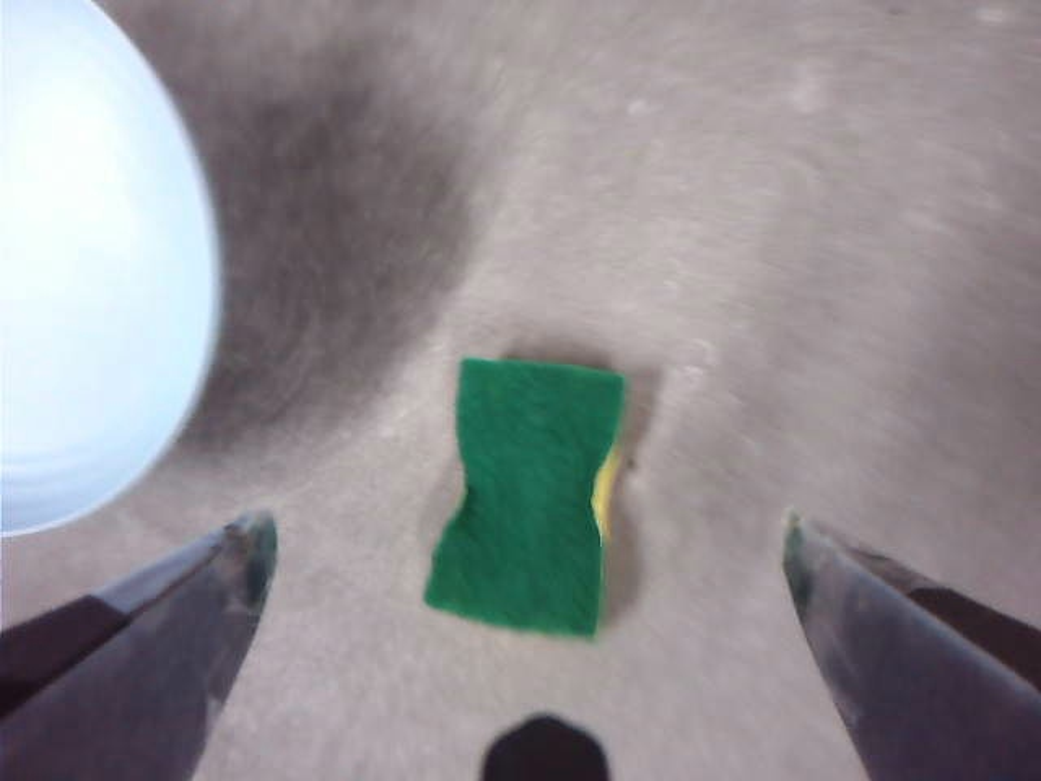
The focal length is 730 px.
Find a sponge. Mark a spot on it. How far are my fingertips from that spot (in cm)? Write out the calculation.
Where the fingertips would meet: pixel (532, 529), depth ~ 13.4 cm
Sponge: pixel (518, 557), depth ~ 26.7 cm
Ahead = object depth - fingertip depth = 26.7 - 13.4 = 13.3 cm
Right of the fingertips ~ -0.5 cm
Down from the fingertips ~ 3.6 cm
Straight-line distance = sqrt(ahead**2 + right**2 + down**2) = sqrt(13.3**2 + (-0.5)**2 + 3.6**2) = 13.8 cm
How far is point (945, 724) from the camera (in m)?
0.09
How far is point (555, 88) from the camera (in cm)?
34.7
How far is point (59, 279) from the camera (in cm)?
29.6
